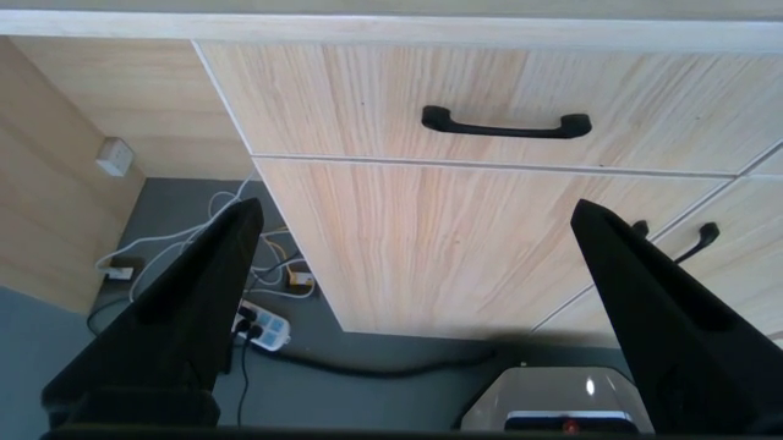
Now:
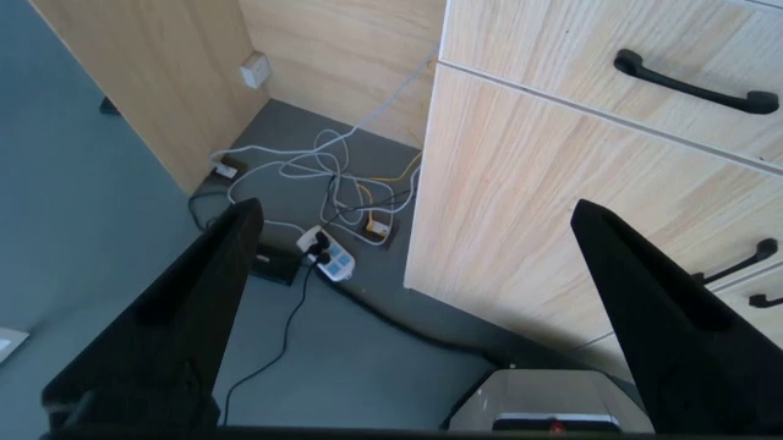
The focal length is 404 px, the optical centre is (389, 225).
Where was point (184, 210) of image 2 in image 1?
[85, 330]
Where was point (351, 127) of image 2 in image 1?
[242, 182]
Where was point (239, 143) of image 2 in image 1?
[126, 239]
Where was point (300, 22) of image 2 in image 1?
[141, 98]
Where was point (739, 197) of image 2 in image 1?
[599, 197]
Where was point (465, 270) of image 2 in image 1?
[392, 307]
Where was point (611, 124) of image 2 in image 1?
[452, 168]
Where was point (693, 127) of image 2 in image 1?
[528, 154]
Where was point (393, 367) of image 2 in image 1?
[359, 417]
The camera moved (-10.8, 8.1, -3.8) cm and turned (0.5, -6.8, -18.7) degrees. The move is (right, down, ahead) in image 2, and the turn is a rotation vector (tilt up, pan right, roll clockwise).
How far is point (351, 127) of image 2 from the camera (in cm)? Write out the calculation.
Match in image 1: (242, 182)
Lens distortion: small
Corrected for the turn = (242, 182) rotated by (-0.5, 6.8, 18.7) degrees = (314, 151)
Disparity in x = 314 - 351 = -37 px
Pixels from centre = 314 - 389 = -75 px
Depth = (focal length * move right - pixels from centre * move ahead) / disparity = (404 * (-10.8) - (-75) * (-3.8)) / (-37) = (-4363.2 - 285) / (-37) = -4648.2 / (-37) = 125.6 cm
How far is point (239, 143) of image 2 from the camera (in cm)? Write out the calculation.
Match in image 1: (126, 239)
Lens distortion: small
Corrected for the turn = (126, 239) rotated by (-0.5, 6.8, 18.7) degrees = (197, 169)
Disparity in x = 197 - 239 = -42 px
Pixels from centre = 197 - 389 = -192 px
Depth = (focal length * move right - pixels from centre * move ahead) / disparity = (404 * (-10.8) - (-192) * (-3.8)) / (-42) = (-4363.2 - 729.6) / (-42) = -5092.8 / (-42) = 121.3 cm
